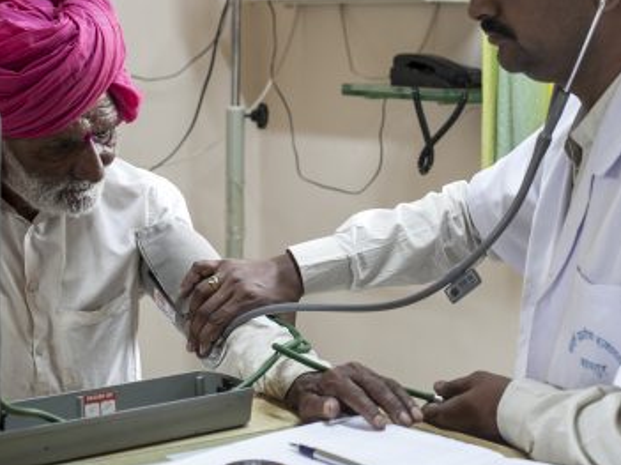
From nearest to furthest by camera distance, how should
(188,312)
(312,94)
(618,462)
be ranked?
(618,462) < (188,312) < (312,94)

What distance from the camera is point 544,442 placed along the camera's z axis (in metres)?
1.21

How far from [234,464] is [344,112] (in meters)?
1.91

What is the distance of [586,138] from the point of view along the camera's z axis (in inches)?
55.4

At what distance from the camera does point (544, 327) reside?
141cm

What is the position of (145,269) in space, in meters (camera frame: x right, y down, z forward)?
(-0.25, 0.06, 1.88)

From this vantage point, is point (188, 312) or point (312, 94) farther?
point (312, 94)

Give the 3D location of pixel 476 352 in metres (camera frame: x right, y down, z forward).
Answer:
(0.36, 0.26, 2.69)

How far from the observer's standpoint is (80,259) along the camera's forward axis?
1828 mm

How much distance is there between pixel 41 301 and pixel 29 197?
0.15m

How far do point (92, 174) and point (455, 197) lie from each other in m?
0.51

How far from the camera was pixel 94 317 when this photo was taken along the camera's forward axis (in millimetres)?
1825

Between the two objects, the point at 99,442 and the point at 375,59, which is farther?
the point at 375,59

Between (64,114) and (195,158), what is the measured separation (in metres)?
1.44

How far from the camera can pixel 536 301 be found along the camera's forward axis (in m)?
1.42

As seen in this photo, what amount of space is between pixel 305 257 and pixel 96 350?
40cm

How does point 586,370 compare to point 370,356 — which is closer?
point 586,370

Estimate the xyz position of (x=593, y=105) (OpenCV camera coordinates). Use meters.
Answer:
(0.33, -0.15, 1.42)

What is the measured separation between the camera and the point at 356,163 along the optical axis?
9.62 ft

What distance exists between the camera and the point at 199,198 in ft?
10.4

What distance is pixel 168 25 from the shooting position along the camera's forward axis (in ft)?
9.92

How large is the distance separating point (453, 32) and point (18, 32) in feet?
3.98

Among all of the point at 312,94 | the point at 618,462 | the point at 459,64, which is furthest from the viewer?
the point at 312,94
